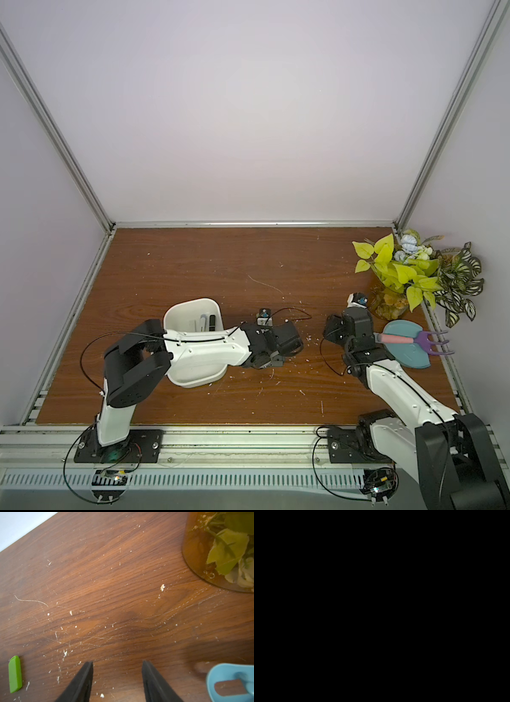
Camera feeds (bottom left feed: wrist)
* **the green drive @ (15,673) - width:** 25 mm
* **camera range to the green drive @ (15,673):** 198 mm
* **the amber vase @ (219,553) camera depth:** 117 mm
